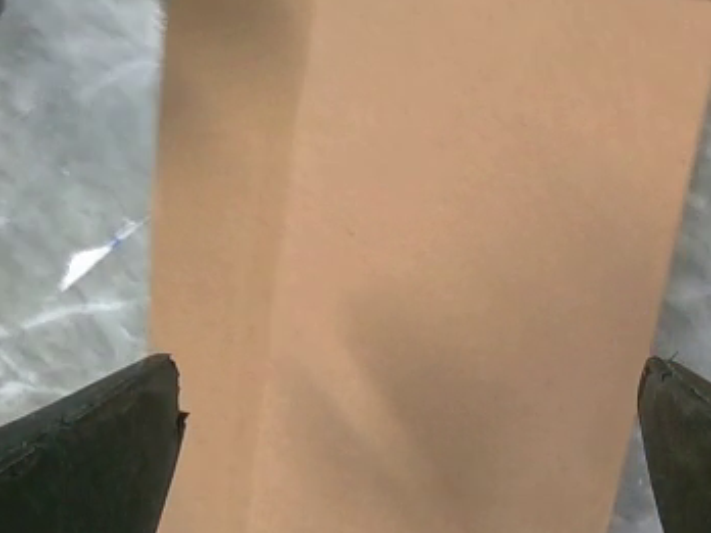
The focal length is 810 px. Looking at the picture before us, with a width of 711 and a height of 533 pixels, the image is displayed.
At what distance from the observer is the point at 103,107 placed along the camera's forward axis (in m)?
0.267

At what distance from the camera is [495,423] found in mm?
195

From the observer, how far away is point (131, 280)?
27.5cm

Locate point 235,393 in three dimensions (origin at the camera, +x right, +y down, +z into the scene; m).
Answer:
(-0.031, 0.034, 0.217)

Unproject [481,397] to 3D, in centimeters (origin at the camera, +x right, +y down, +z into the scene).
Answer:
(3.1, 3.2, 19.5)

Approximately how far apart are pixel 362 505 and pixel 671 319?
4.11 inches

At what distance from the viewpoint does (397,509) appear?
0.206 m

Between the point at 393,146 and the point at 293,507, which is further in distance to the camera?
the point at 293,507

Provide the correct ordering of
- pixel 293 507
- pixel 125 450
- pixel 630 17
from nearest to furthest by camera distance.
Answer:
pixel 125 450, pixel 630 17, pixel 293 507

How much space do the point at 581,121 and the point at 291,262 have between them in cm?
7.7

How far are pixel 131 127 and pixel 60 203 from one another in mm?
37

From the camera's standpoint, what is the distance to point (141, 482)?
134 mm

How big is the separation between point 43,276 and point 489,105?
0.174m

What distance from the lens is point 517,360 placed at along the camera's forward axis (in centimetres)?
19.1

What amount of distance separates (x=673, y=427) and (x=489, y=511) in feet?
0.276

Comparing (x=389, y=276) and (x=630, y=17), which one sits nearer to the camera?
(x=630, y=17)

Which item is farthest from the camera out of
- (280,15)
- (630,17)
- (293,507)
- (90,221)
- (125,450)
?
(90,221)

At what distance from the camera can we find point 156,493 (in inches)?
5.55

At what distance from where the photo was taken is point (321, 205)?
19.5 cm

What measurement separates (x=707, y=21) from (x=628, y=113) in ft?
0.083

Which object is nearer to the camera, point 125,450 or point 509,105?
point 125,450

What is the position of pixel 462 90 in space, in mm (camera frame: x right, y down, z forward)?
(24, -40, 182)

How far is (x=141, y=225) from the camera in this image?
0.886 ft
